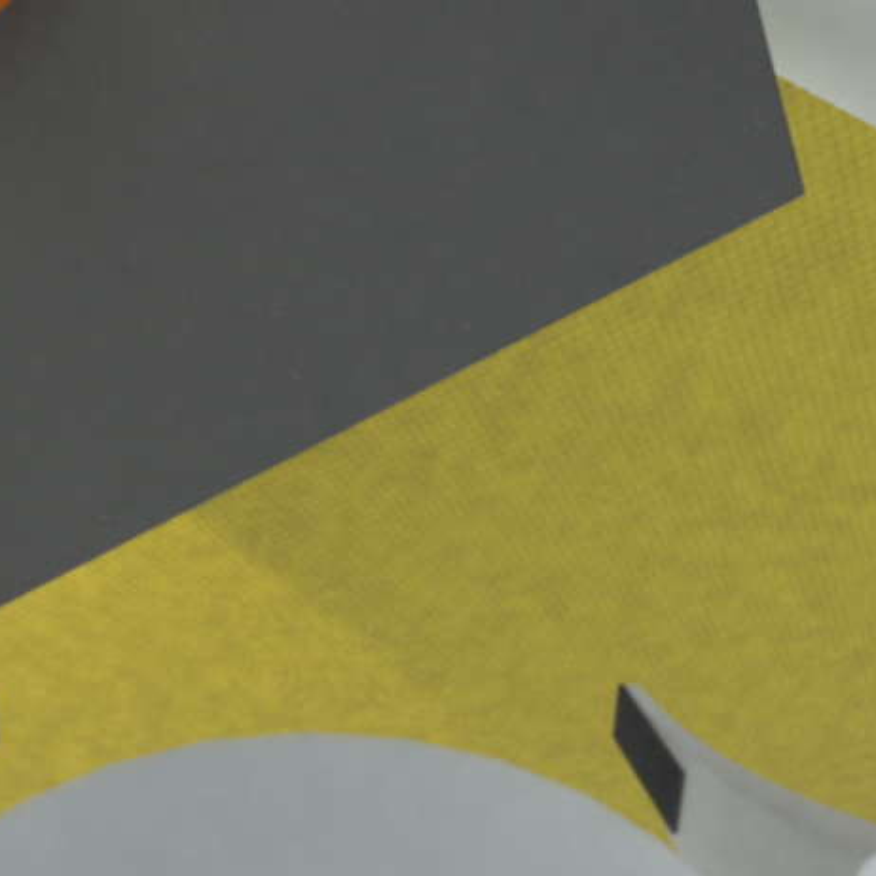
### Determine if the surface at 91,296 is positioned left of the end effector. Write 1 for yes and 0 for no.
1

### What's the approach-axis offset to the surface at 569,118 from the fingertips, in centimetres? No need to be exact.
Looks like 32 cm.

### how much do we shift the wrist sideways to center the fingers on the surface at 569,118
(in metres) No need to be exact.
My estimate is 0.13 m to the right.

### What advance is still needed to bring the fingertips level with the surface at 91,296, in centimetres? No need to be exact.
35 cm forward.

